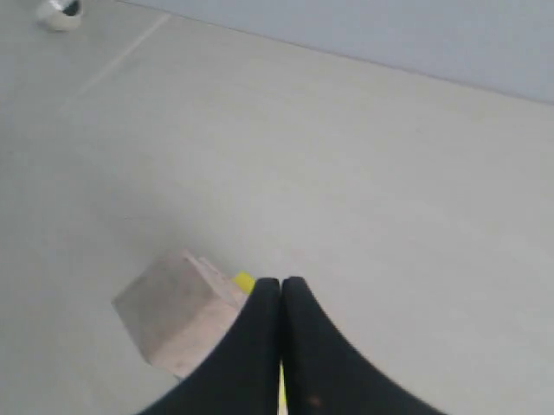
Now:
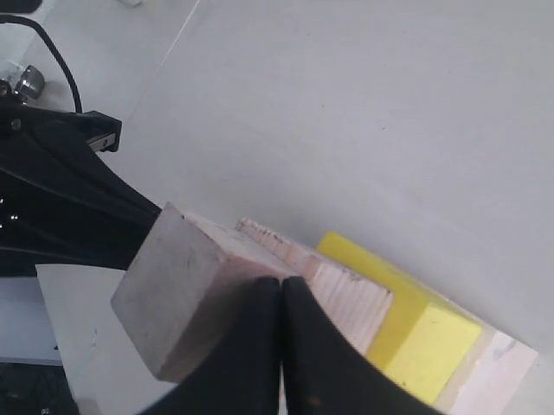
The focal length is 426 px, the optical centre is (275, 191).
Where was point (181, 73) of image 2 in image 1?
[90, 110]
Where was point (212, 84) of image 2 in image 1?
[123, 128]
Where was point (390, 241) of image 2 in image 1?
hidden
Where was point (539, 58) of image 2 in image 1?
[382, 171]
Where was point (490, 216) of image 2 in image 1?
[340, 275]
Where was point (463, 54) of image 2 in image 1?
[335, 156]
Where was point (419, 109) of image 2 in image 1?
[301, 189]
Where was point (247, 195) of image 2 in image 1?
[147, 235]
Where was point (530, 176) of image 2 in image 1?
[368, 251]
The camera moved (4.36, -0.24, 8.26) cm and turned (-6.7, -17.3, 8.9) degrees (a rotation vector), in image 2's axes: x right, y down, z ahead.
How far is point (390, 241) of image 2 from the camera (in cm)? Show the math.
Same point in image 1: hidden, so can't triangulate
Estimated depth ~ 33.5 cm
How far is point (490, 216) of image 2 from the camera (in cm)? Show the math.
Same point in image 1: (340, 275)
Lens distortion: small
Corrected for the turn = (340, 275) rotated by (6.7, 17.3, -8.9) degrees = (490, 207)
Shift in y = 207 - 216 = -9 px, too small to triangulate
Estimated depth ~ 29.3 cm
